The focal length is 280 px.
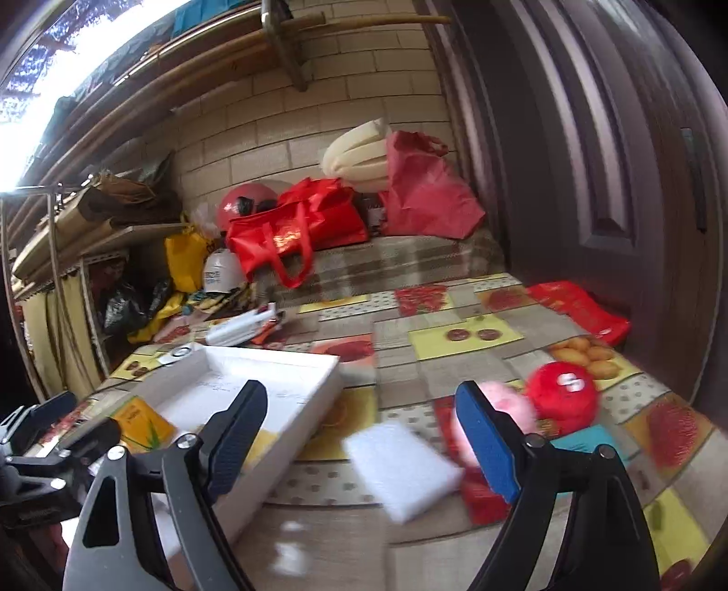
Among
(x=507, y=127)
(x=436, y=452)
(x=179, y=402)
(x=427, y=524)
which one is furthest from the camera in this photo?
(x=507, y=127)

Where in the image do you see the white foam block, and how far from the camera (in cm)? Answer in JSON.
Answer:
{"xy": [406, 468], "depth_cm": 17.4}

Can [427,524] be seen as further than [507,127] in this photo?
No

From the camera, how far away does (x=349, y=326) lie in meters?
0.521

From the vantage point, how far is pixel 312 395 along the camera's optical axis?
0.827 feet

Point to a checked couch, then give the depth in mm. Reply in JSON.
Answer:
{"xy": [409, 258], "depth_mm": 745}

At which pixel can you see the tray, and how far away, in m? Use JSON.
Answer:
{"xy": [291, 387], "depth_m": 0.334}

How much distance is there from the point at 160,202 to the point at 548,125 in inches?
57.17

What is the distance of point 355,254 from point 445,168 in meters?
0.365

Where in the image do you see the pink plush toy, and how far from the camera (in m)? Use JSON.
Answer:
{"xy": [510, 403], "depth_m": 0.171}

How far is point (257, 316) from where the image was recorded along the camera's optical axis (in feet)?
1.652

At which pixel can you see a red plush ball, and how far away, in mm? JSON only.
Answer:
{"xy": [564, 400], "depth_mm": 151}

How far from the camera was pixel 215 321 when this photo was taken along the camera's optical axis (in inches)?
26.48

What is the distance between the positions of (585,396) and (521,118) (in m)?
0.841

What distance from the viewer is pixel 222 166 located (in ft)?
3.308

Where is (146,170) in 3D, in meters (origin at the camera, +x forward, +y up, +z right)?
(0.852, 0.606, -0.946)

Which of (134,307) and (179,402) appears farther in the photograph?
(134,307)

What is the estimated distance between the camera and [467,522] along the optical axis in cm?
13.3

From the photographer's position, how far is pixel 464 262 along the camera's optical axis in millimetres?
702

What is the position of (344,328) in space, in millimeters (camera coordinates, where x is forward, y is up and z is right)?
(516, -39, -31)

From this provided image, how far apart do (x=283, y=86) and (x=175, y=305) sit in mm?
1017

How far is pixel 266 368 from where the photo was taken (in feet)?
1.160
